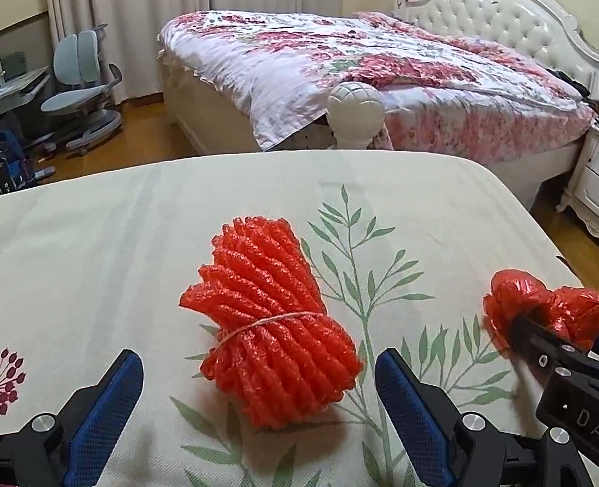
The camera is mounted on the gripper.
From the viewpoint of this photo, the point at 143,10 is 188.9 centimeters away.
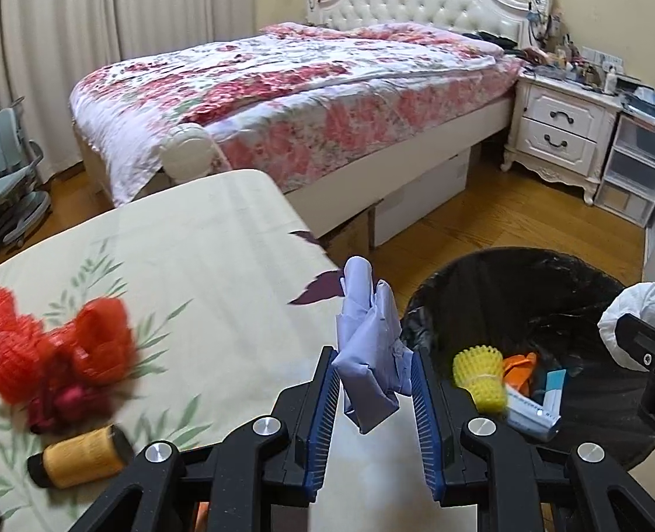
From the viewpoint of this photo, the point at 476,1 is 158.2 centimeters away.
